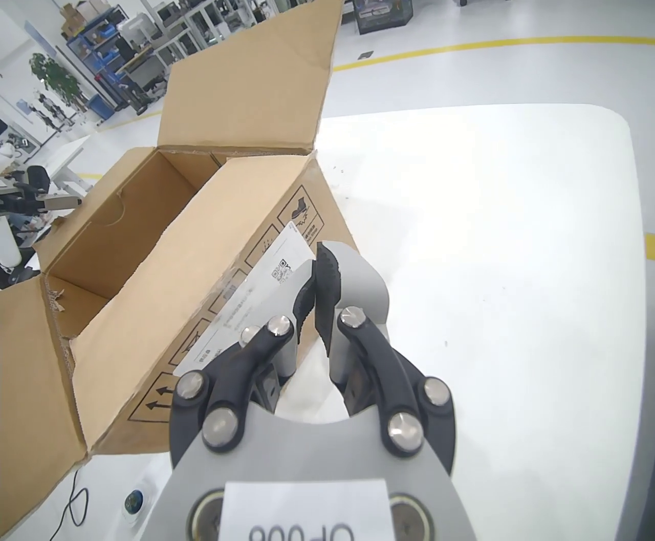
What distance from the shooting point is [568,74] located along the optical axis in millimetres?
1113

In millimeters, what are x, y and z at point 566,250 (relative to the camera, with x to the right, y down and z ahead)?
(242, -10, 220)

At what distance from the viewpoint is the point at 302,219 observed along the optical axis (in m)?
0.186

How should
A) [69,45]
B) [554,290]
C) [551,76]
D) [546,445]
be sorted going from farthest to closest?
1. [69,45]
2. [551,76]
3. [554,290]
4. [546,445]

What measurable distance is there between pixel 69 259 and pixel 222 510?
41.9 centimetres

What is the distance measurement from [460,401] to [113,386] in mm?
255

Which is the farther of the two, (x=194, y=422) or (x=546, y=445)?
(x=546, y=445)

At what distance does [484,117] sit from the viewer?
34.2 cm

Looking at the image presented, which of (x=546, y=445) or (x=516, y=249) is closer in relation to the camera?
(x=546, y=445)

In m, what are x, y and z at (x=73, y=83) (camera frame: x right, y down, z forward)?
(-4.781, -3.462, 4.292)

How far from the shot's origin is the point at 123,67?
382.7 cm

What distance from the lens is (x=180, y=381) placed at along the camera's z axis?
0.223 feet

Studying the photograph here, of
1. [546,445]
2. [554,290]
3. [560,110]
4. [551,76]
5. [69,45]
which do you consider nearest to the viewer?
[546,445]

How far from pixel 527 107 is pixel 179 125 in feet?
1.565

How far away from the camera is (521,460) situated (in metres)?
0.163

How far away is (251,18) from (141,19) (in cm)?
181.8

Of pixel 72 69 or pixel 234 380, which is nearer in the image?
pixel 234 380

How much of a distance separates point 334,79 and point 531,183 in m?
2.232

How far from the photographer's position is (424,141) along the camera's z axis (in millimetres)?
363

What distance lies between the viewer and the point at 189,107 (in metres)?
0.285

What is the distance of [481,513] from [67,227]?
55.7 cm

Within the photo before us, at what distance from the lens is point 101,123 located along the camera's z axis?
4.832 m

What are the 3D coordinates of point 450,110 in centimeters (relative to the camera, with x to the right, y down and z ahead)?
(21.2, -24.0, 37.6)
